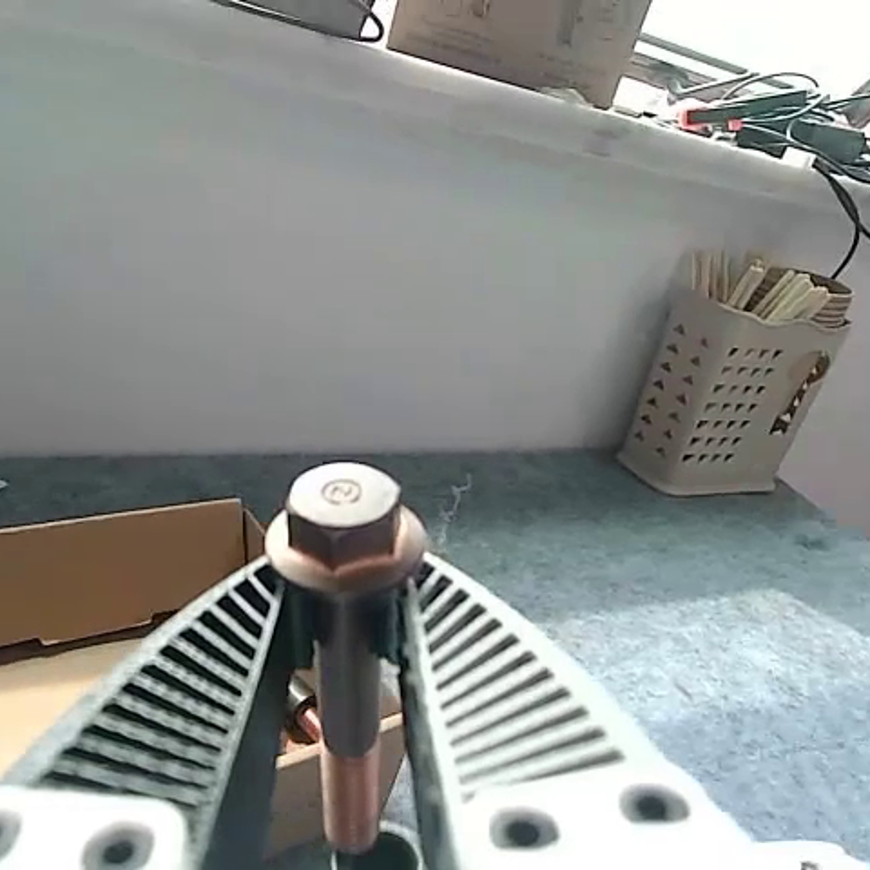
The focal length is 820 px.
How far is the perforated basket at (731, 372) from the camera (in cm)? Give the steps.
True span ≈ 15.0 cm
Edges: (697, 492), (759, 320)
Span in the image = √((759 − 697)² + (492 − 320)²) = 183 px
Distance from the camera = focal length × true span ÷ span in the image = 820 × 15.0 ÷ 183 = 67.2 cm
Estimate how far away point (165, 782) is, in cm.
8.4
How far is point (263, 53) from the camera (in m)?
0.417
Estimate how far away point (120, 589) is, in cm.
36.7
